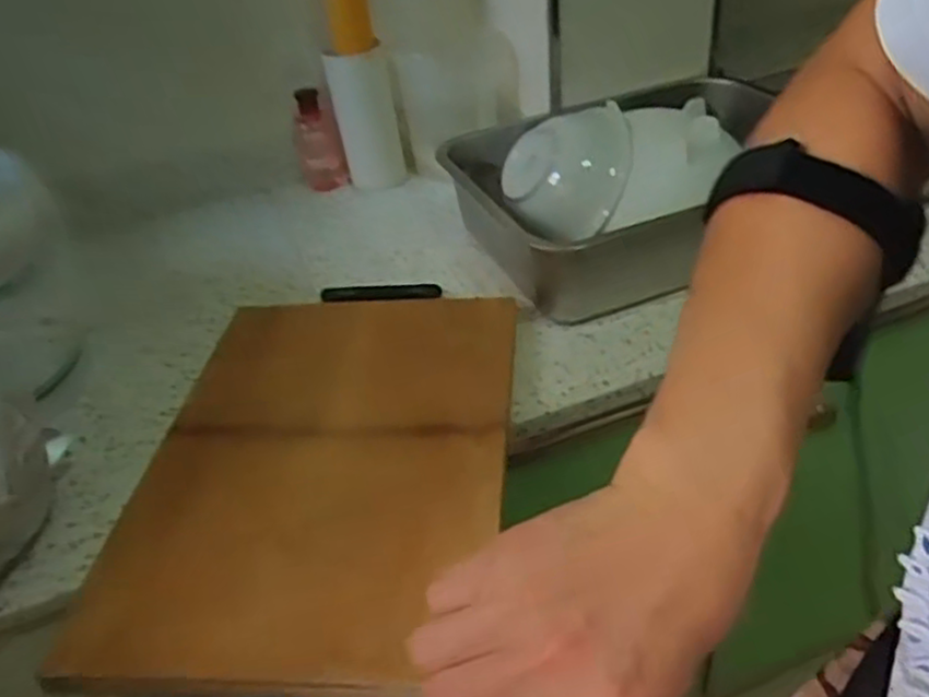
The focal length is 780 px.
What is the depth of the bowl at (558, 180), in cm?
78.3
